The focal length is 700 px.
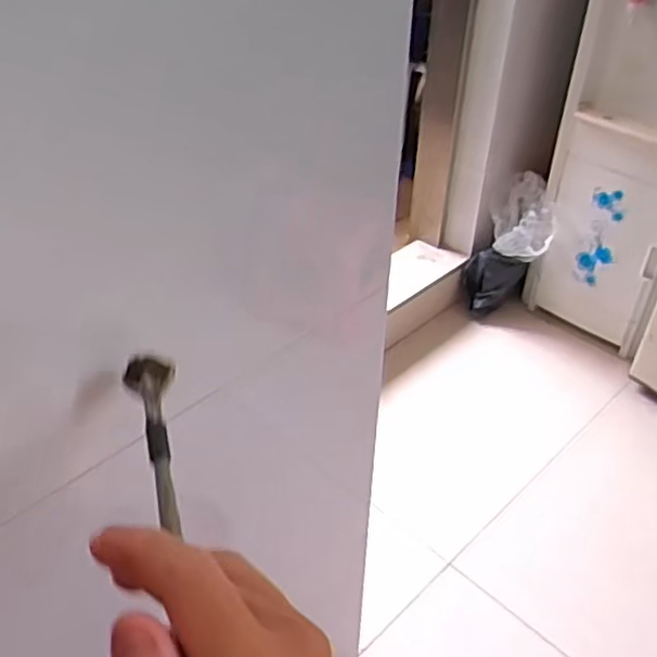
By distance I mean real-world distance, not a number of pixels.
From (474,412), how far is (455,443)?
82mm

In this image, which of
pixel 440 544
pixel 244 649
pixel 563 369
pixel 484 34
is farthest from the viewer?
pixel 563 369

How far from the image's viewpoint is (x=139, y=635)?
222 millimetres

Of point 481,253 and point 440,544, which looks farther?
point 481,253

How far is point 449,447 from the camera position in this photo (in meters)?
1.207

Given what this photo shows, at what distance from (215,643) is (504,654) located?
0.781m

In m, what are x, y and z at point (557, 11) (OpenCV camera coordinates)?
(0.353, -0.487, 1.098)

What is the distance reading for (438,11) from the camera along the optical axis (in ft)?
3.853

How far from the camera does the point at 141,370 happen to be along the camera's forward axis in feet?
1.091

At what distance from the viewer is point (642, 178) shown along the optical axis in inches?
43.79

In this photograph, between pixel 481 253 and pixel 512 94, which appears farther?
pixel 481 253

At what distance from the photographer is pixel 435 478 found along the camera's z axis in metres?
1.137

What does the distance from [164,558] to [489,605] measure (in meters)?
0.797

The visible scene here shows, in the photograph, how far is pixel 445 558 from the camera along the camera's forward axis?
38.22 inches

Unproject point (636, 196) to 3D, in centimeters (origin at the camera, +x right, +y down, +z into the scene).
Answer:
(49.5, -21.0, 113.3)

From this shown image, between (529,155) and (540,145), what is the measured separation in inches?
1.03

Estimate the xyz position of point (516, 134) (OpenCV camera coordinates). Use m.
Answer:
(0.329, -0.338, 1.241)

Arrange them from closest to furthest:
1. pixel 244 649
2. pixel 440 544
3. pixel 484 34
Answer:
pixel 244 649 → pixel 440 544 → pixel 484 34

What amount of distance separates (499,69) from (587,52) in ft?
0.441

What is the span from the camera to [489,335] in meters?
1.369

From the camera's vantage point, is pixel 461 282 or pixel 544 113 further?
pixel 461 282

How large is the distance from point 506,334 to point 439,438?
269mm

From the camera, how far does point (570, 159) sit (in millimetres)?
1198
